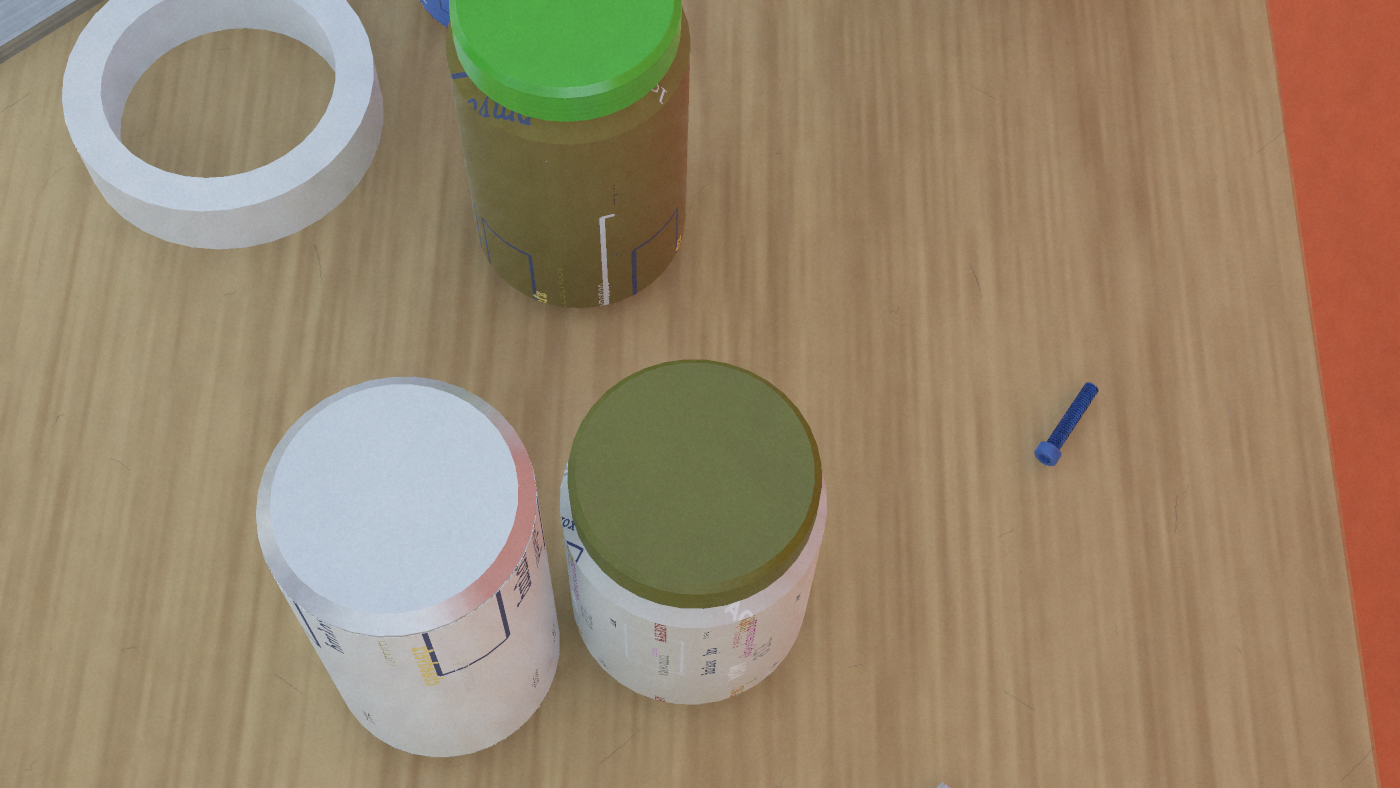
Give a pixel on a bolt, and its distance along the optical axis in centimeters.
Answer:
(1065,426), 56.3 centimeters

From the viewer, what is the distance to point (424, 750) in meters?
0.509

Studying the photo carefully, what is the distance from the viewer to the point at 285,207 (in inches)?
22.76

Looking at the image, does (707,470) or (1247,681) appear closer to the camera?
(707,470)

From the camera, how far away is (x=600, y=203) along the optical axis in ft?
1.709

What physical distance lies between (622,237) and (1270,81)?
0.245 m

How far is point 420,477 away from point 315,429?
0.028 metres

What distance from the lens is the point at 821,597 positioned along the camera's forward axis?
21.38 inches

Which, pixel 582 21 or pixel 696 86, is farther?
pixel 696 86

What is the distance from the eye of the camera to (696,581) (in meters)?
0.442

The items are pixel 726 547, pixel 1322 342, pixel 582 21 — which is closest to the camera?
pixel 726 547

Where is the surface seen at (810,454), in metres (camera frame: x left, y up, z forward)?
(-0.028, -0.015, 0.457)

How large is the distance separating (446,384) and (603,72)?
0.098m

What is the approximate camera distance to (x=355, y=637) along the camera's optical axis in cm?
41.6

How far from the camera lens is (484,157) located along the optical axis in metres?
0.515

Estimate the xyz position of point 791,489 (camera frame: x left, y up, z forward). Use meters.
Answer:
(-0.023, -0.024, 0.453)

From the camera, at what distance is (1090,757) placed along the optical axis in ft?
1.720

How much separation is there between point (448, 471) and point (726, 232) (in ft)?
0.646
